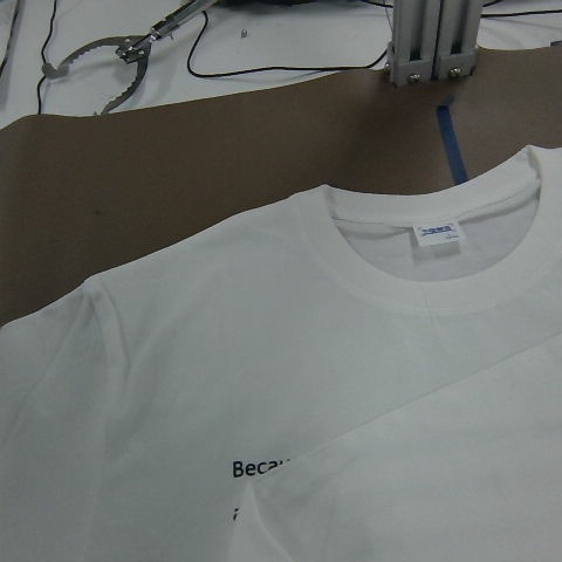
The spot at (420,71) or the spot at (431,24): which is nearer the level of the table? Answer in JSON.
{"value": "spot at (420,71)"}

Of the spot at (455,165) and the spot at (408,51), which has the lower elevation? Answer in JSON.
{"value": "spot at (455,165)"}

